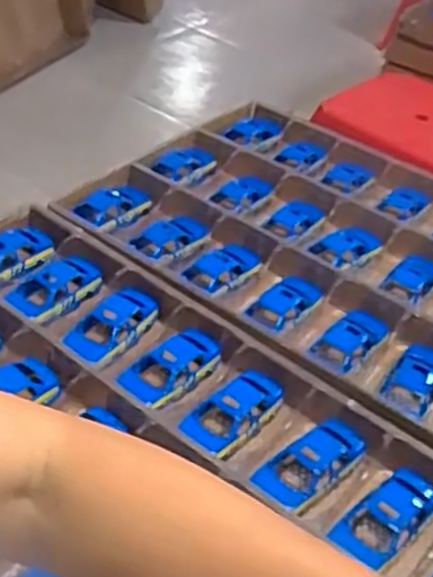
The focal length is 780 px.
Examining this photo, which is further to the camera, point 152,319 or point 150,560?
point 152,319

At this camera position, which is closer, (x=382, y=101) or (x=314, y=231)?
(x=314, y=231)

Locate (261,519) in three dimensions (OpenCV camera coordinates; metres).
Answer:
(0.018, 0.096, 0.325)

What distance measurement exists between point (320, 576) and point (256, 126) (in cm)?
92.0

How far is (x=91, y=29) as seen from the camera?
2.690 meters

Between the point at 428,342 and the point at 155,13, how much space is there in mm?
2244

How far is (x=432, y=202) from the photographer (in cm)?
109.1

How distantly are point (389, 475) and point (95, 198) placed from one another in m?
0.472

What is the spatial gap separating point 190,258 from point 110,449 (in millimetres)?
579

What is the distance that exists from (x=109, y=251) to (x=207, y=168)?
27.5 centimetres

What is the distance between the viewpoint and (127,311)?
812 millimetres

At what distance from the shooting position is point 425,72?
1.646 m

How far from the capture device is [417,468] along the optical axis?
0.710 m

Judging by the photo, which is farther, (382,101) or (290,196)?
(382,101)

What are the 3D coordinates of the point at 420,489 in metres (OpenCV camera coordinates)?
(0.174, 0.176, 0.704)

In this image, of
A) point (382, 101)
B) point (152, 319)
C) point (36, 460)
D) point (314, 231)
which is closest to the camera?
point (36, 460)

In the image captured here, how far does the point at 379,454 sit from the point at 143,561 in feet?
1.440

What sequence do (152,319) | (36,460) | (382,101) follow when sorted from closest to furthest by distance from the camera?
1. (36,460)
2. (152,319)
3. (382,101)

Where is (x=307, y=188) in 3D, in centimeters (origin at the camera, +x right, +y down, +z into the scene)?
(11.4, -12.9, 105.3)

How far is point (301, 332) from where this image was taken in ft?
2.867

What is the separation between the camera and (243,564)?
31.3 cm

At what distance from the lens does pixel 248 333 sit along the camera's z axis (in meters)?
0.787

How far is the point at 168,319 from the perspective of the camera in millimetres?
814
